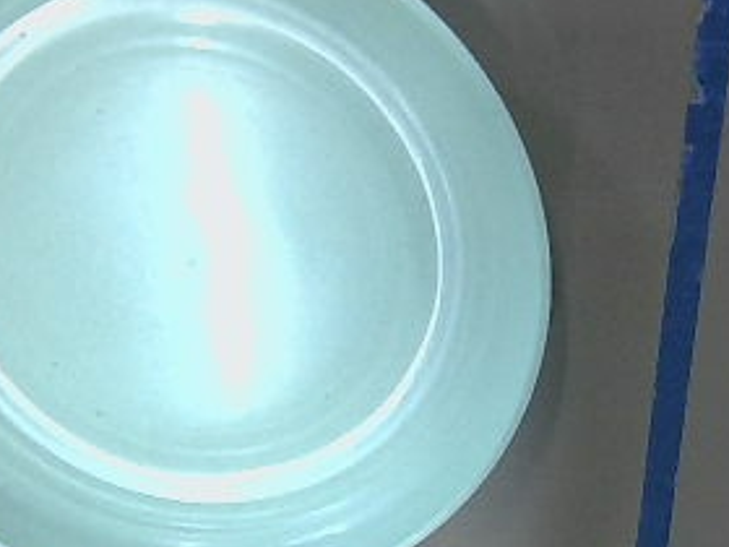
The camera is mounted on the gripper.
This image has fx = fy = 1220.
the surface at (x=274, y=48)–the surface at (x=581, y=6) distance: 7.8 centimeters
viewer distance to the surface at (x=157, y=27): 31.6 centimeters
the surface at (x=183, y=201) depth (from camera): 33.4 centimeters
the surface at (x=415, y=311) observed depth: 33.5 centimeters
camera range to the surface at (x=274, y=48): 31.5 centimeters
